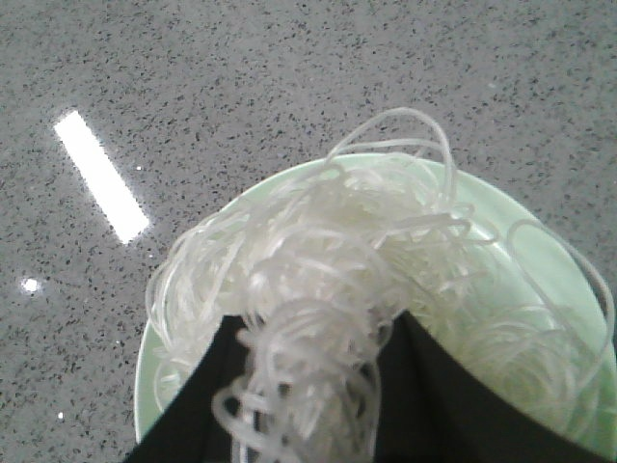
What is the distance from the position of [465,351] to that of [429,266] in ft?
0.112

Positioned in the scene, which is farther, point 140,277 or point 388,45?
point 388,45

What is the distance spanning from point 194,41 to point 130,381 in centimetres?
21.6

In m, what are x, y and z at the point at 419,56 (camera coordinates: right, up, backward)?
(0.064, 0.092, -0.269)

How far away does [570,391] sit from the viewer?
167mm

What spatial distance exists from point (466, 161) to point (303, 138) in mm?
87

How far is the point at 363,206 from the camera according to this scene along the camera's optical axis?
19.2 cm

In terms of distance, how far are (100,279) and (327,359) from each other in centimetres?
19.4

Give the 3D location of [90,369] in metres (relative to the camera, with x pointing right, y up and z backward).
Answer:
(-0.105, -0.073, -0.233)

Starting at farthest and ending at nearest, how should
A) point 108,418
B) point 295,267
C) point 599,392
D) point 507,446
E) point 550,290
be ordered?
point 108,418
point 550,290
point 599,392
point 295,267
point 507,446

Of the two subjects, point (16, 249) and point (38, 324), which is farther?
point (16, 249)

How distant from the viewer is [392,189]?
210mm

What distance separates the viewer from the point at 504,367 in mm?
178

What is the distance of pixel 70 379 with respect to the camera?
0.766 ft

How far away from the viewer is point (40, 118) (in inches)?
12.69

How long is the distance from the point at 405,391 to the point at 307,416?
20 mm

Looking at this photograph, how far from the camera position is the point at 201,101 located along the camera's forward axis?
11.57 inches

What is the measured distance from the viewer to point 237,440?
0.086m

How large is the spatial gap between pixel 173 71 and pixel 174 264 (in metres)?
0.159

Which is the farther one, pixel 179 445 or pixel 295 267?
pixel 295 267

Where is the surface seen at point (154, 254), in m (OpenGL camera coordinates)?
(-0.080, -0.018, -0.254)

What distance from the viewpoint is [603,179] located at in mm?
213

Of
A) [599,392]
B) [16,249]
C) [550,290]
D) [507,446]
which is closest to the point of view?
[507,446]
